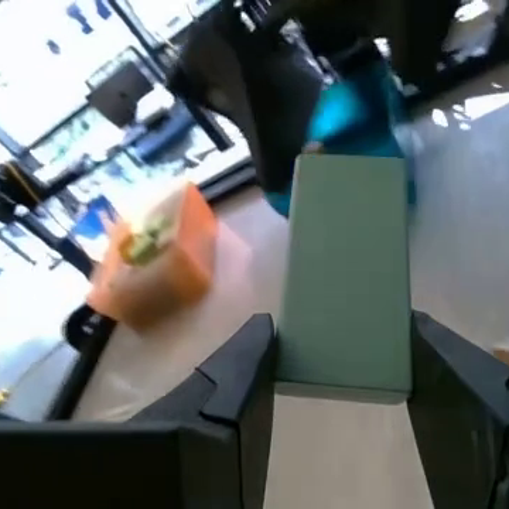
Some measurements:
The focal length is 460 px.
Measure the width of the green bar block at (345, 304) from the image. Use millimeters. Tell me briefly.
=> The green bar block at (345, 304) has a width of 26 millimeters.
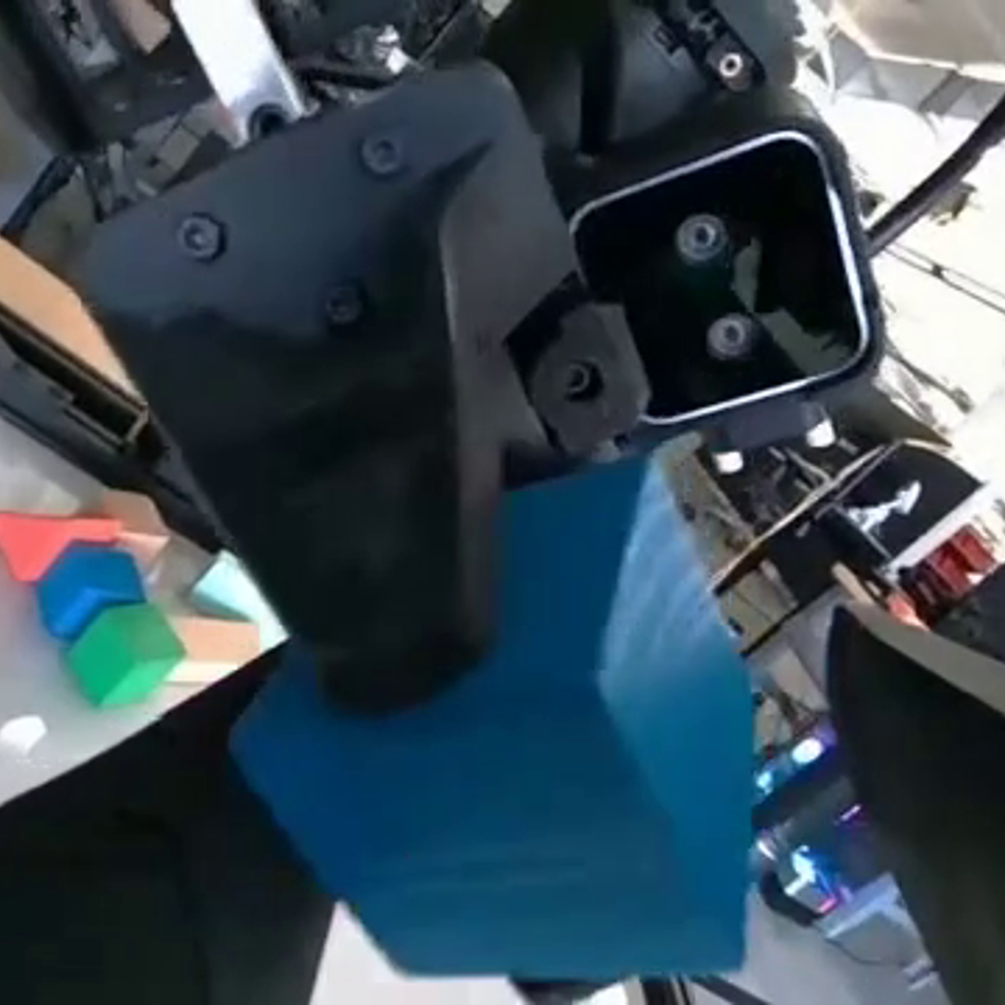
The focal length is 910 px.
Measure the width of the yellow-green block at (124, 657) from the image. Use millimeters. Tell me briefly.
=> The yellow-green block at (124, 657) has a width of 42 millimeters.
